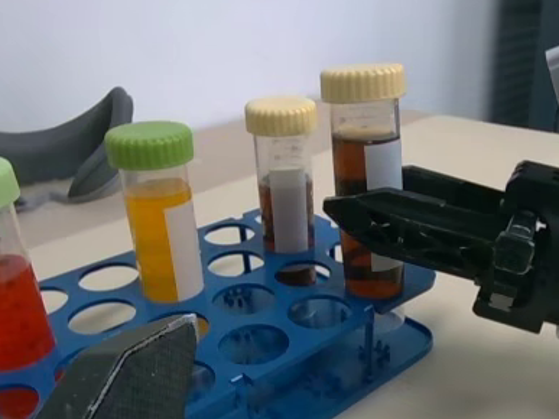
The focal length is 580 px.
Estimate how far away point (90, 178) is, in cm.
50.2
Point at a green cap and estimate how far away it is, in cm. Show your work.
Location: (143, 145)
Opposite edges: (106, 145), (192, 145)
Span in pixels = 192 − 106 = 86 px
True span ≈ 3.3 cm
Distance from the camera = focal length × true span / span in pixels = 580 × 3.3 / 86 = 22.3 cm
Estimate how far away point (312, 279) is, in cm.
28.9
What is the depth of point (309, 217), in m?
0.294
